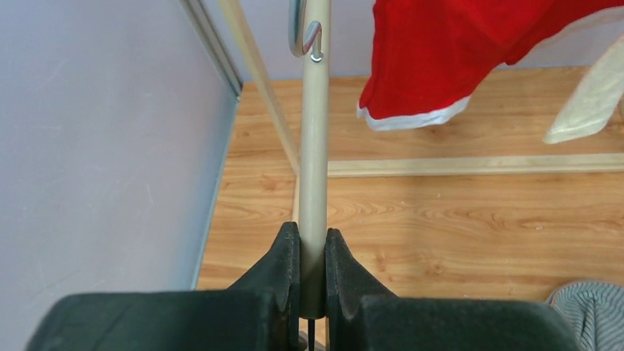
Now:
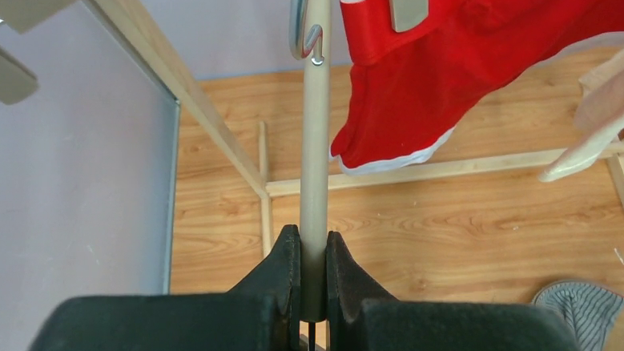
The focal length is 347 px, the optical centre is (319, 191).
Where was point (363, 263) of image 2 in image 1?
[382, 243]
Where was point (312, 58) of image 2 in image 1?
moved
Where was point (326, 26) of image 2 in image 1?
moved
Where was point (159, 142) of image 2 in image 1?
[217, 124]
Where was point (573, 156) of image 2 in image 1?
[571, 113]
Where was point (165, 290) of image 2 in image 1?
[201, 247]
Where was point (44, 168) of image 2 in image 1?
[128, 110]
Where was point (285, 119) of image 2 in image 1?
hidden
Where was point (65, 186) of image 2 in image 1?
[140, 129]
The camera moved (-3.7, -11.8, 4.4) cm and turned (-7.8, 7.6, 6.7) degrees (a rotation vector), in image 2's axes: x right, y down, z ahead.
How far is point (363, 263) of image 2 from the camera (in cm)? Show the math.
Match in image 1: (382, 243)
Lens distortion: small
Corrected for the turn = (382, 243) rotated by (7.8, -7.6, -6.7) degrees = (338, 190)
Shift in y = 190 - 263 = -73 px
Pixels from centre = 190 - 191 = -1 px
Depth = (focal length * move down - pixels from centre * move ahead) / shift = (347 * (-11.8) - (-1) * 4.4) / (-73) = (-4094.6 - (-4.4)) / (-73) = -4090.2 / (-73) = 56.0 cm
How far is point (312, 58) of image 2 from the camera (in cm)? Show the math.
Match in image 1: it moved, so can't triangulate
Depth by eye: about 12.8 cm
